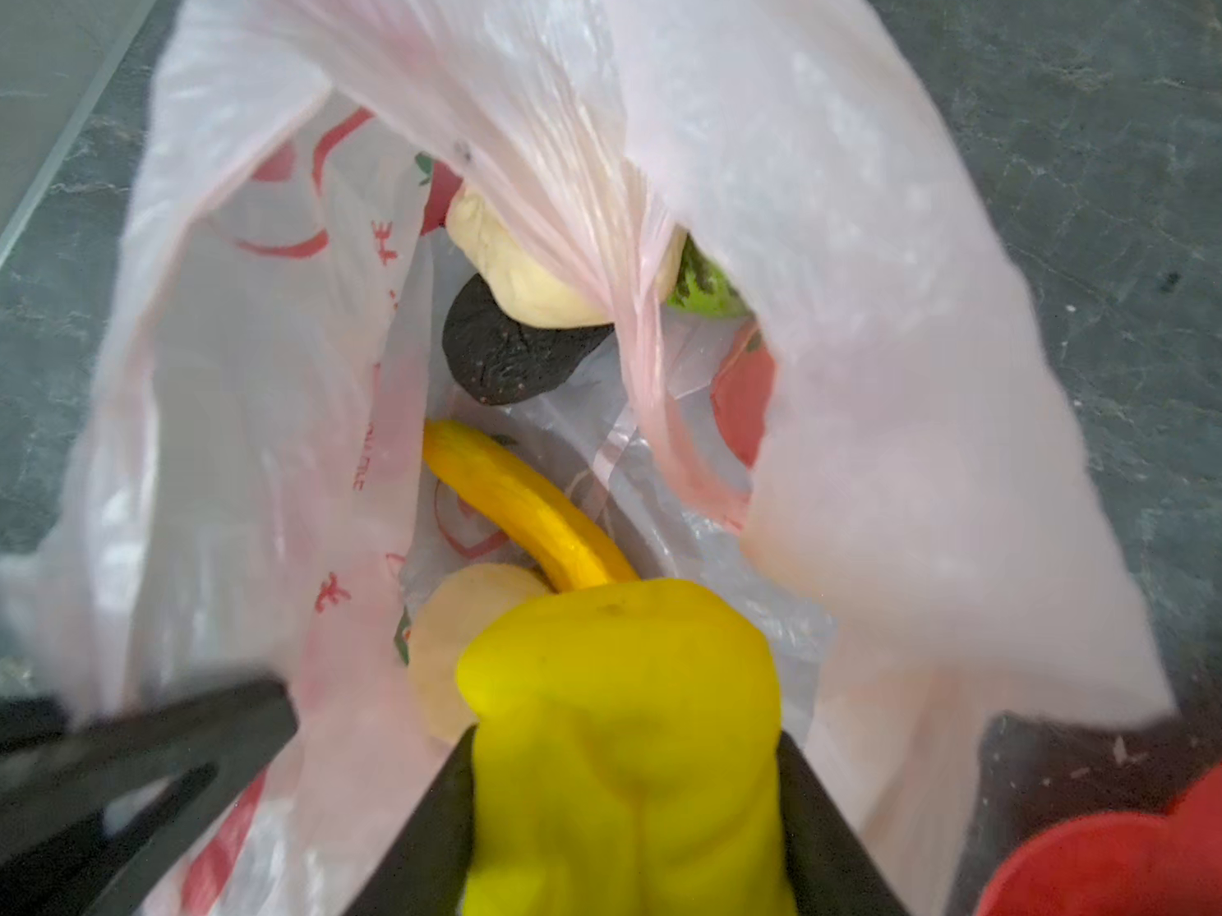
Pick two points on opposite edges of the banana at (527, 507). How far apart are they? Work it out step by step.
Real span ≈ 2.7 cm
Opposite edges: (504, 532), (551, 483)
Apparent span = √((551 − 504)² + (532 − 483)²) = 68 px
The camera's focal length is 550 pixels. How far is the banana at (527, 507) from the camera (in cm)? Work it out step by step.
Depth = focal length × real span / apparent span = 550 × 2.7 / 68 = 21.8 cm
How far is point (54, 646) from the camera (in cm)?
9.6
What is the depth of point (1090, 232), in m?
0.230
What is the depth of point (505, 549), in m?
0.255
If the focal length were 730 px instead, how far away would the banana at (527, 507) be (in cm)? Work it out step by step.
Depth = focal length × real span / apparent span = 730 × 2.7 / 68 = 29.0 cm
